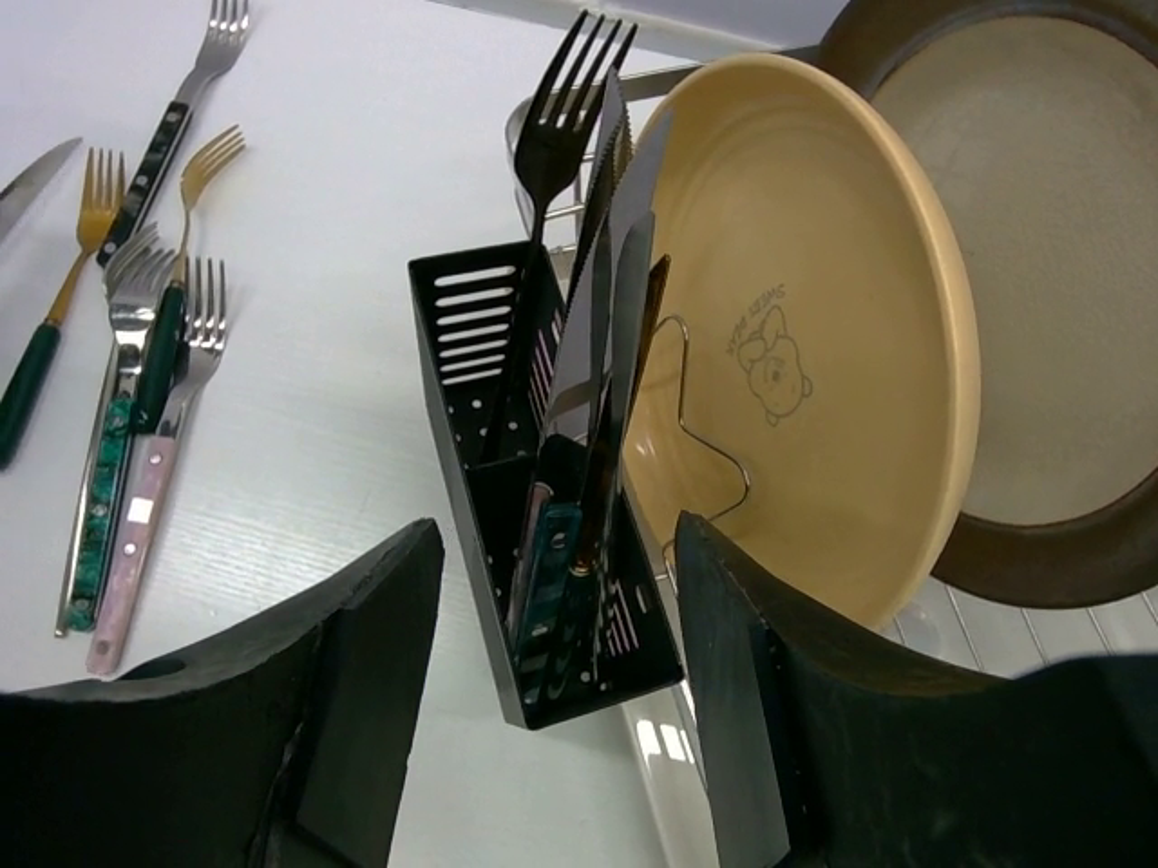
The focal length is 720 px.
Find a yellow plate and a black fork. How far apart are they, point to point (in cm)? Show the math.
Yellow plate: pixel (818, 288), depth ≈ 23.2 cm
Black fork: pixel (561, 113), depth ≈ 22.5 cm
Difference in the image plane ≈ 9.9 cm
Depth difference = 23.2 − 22.5 = 0.7 cm
Distance = √(difference in the image plane² + depth difference²) = √(9.9² + 0.7²) = 9.9 cm
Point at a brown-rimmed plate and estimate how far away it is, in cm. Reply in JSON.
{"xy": [1023, 103], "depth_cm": 22.2}
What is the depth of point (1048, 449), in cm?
24.0
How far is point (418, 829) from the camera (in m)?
0.319
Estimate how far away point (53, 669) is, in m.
0.330
